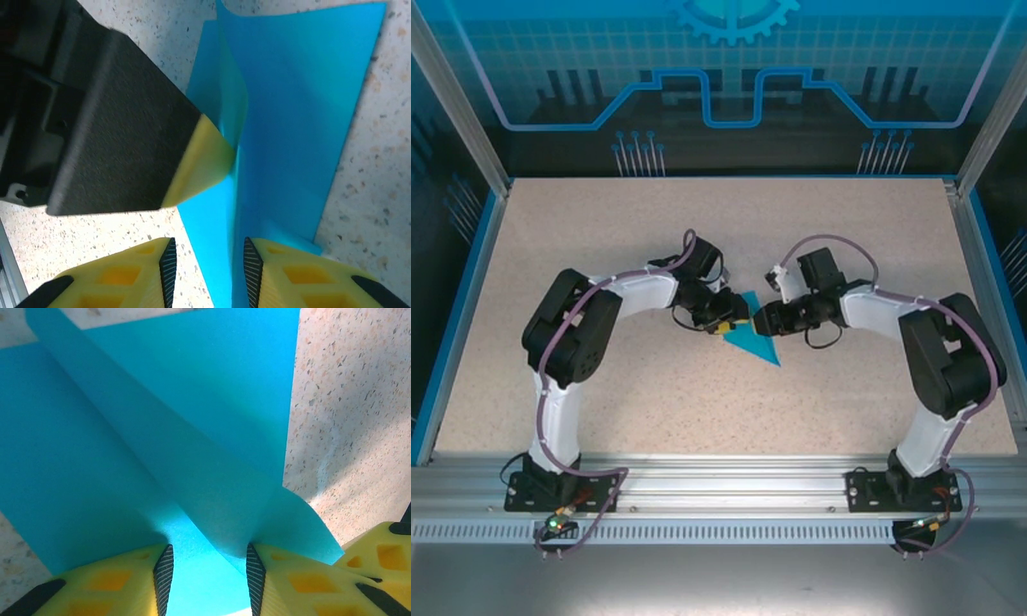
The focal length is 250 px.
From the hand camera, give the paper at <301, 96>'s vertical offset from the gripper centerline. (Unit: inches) 1.8 inches up
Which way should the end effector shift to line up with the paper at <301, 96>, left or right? Right
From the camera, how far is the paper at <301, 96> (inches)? 4.6 inches
